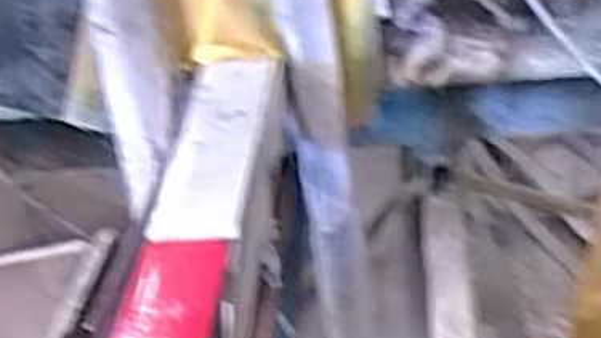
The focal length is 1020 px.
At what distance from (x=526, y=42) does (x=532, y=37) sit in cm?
1.1

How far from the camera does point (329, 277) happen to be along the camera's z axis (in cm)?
110.1

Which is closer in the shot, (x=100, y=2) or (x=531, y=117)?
(x=100, y=2)

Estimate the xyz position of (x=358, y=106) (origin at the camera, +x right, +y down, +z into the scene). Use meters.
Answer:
(0.065, -0.070, 1.149)

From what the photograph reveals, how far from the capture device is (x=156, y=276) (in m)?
0.805

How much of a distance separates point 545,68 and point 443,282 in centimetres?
26.2

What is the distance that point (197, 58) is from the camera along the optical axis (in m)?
1.042

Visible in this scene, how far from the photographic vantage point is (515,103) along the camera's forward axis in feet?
3.880

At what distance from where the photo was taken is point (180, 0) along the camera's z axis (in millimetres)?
1044

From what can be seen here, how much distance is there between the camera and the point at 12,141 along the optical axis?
131.5cm

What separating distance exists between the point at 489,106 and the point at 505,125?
0.044 m

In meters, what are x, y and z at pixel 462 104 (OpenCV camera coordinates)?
(0.185, -0.073, 1.158)

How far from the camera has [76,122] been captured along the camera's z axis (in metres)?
1.100

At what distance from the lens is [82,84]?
1.092 m

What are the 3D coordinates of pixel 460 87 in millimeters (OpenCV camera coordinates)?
(175, -90, 1111)

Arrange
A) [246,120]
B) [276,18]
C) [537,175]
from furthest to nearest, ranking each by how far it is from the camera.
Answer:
[537,175] > [276,18] > [246,120]

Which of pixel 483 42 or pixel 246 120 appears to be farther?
pixel 483 42

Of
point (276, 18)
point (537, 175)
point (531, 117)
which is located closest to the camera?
point (276, 18)

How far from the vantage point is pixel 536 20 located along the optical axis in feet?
3.618

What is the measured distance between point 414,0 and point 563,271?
81.7cm

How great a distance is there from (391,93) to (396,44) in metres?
0.068

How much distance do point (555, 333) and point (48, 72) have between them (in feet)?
2.965
